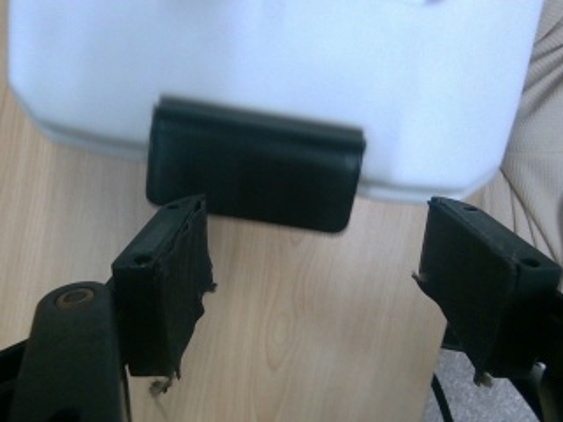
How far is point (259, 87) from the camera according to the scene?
129mm

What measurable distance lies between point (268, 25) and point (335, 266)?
0.19 meters

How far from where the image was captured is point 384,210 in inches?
10.92

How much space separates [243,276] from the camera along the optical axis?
0.28 meters

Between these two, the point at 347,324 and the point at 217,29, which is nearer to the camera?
the point at 217,29

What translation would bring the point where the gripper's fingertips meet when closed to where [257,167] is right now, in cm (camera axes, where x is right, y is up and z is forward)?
(-1.7, 2.1, 0.9)

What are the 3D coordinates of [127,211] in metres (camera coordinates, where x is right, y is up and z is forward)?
(-0.110, -0.001, 0.273)

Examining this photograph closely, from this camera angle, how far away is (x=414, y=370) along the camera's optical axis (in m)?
0.29

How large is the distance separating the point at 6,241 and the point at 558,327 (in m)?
0.32

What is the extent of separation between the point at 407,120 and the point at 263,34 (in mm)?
57

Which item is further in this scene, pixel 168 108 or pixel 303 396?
pixel 303 396

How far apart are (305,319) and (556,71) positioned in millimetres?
284

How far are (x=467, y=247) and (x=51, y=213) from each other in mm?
279

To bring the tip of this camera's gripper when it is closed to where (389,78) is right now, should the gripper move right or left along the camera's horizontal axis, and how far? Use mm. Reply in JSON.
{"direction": "right", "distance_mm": 27}

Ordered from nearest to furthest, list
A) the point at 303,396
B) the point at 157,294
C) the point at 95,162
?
1. the point at 157,294
2. the point at 95,162
3. the point at 303,396

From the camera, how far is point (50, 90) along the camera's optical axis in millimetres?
125

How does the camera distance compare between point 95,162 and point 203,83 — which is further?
point 95,162

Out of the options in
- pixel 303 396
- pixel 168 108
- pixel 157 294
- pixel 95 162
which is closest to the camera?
pixel 157 294

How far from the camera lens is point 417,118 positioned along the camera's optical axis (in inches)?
5.20

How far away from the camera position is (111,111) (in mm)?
127

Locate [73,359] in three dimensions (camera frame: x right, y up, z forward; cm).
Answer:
(-3.0, -2.1, 5.4)

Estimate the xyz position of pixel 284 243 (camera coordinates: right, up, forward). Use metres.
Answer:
(0.002, -0.024, 0.278)

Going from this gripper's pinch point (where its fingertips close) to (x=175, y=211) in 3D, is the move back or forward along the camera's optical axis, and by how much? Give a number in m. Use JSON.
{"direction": "back", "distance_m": 0.022}

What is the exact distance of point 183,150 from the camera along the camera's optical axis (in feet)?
0.40

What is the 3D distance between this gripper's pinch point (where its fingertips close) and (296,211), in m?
0.01

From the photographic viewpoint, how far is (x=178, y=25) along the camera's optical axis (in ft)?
0.41

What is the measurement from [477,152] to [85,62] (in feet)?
0.45
